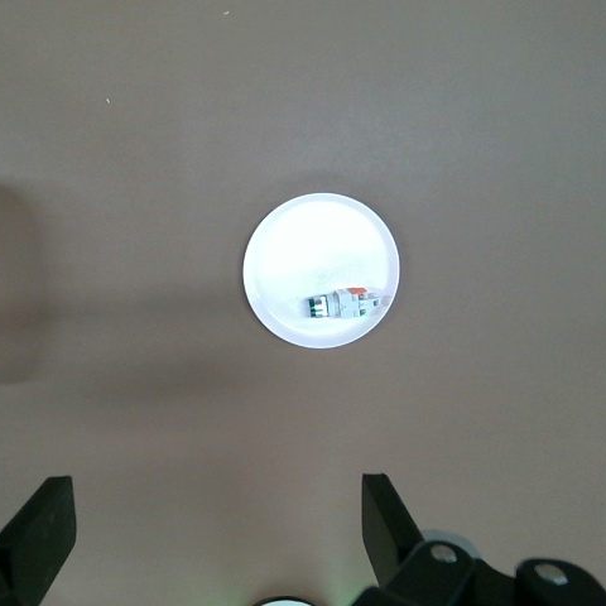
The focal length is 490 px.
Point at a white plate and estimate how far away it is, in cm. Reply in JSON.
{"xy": [321, 243], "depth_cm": 58.9}
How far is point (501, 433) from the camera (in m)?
0.629
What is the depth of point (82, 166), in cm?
58.3
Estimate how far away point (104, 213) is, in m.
0.593
